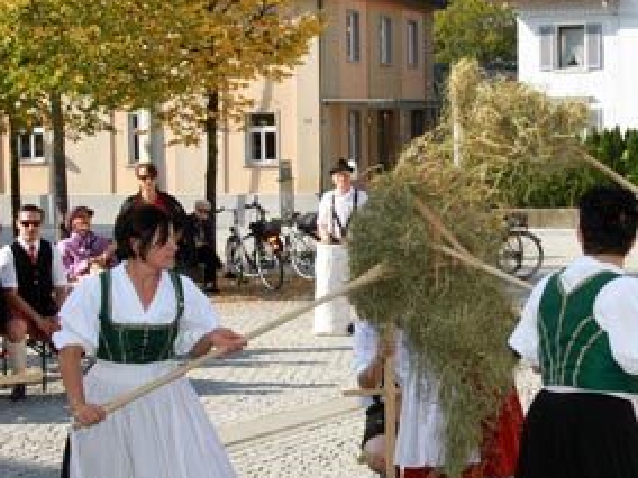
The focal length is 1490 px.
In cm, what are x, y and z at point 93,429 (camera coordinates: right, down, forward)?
(-97, 82, 650)

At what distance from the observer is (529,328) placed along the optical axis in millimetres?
5562

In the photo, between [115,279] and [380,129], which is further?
[380,129]

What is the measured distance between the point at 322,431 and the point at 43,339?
3.35 metres

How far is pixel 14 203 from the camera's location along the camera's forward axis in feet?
80.3

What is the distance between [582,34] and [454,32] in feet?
55.7

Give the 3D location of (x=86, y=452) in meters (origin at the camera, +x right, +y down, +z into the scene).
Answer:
(-1.00, 0.92, 6.51)

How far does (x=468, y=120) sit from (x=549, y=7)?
39642 millimetres

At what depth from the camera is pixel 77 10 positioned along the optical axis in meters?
19.2

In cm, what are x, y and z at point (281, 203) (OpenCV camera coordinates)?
(-93, -91, 3756)

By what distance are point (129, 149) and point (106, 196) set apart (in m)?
1.48

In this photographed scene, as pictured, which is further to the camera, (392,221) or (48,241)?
(48,241)

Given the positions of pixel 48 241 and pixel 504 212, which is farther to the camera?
pixel 48 241

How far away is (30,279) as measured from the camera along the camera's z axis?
13071mm

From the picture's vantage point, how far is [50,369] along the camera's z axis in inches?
573

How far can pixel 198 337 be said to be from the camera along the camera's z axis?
21.7ft

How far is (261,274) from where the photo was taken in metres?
21.4

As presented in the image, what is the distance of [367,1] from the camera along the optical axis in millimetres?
42495

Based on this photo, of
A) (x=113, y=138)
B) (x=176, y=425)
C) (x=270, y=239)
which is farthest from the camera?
(x=113, y=138)

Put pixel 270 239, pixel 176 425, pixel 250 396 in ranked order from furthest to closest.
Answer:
pixel 270 239, pixel 250 396, pixel 176 425

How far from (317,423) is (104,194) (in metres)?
32.2

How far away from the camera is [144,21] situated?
66.7 ft

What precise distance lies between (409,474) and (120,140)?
35583mm
